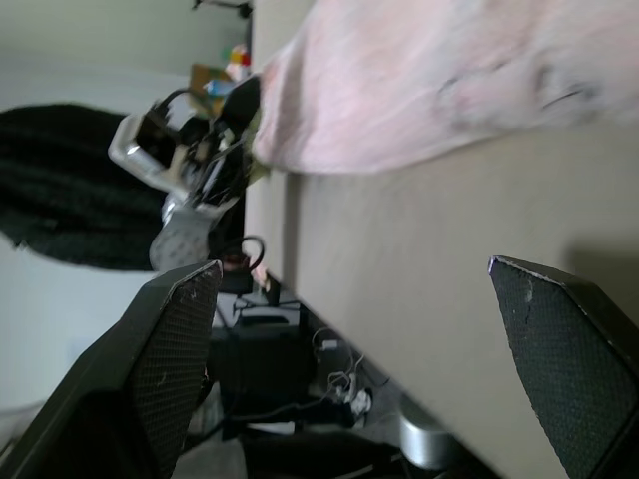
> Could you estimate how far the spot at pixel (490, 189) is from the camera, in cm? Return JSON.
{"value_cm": 12.7}
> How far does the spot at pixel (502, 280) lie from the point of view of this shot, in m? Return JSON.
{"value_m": 0.092}
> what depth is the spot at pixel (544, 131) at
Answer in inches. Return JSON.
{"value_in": 4.1}
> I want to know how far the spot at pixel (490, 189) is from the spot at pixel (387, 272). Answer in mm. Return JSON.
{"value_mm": 84}
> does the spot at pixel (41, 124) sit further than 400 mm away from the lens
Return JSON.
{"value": true}
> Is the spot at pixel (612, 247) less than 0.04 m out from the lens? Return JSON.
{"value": false}
